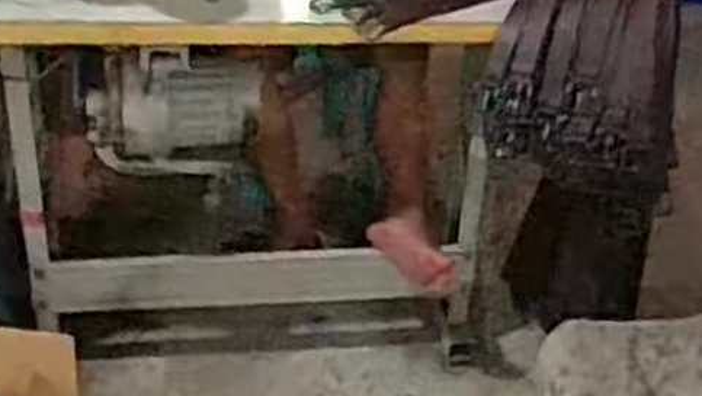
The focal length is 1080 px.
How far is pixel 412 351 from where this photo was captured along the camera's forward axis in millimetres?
2195

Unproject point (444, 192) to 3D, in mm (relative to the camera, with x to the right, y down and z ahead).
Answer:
(188, -10, 2185)

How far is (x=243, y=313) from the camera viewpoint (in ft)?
7.29

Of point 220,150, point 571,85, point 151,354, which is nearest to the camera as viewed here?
point 571,85

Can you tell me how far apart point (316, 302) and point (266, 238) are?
0.17 m

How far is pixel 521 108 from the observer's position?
1.67 m

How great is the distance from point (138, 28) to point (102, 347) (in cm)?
71.3

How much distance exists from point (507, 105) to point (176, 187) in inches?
28.84

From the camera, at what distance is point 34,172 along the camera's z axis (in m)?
1.87

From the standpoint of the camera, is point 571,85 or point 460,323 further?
point 460,323

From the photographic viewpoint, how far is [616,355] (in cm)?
96.7

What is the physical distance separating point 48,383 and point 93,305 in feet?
1.39

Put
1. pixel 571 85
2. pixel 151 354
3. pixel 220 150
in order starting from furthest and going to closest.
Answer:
pixel 151 354 > pixel 220 150 > pixel 571 85

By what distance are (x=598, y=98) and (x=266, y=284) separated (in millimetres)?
853

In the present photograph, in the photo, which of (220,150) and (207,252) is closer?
(220,150)

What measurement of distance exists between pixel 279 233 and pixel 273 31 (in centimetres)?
65.4

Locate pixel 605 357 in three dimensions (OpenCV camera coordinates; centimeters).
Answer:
(22.7, 14.2, 96.6)

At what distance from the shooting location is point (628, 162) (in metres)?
1.68

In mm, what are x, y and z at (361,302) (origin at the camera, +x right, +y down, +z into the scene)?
(22, 218, 2286)

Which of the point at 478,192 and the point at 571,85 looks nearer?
the point at 571,85

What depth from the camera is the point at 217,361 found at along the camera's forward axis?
215.9cm

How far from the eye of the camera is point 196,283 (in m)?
2.19

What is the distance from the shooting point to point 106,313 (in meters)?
2.09
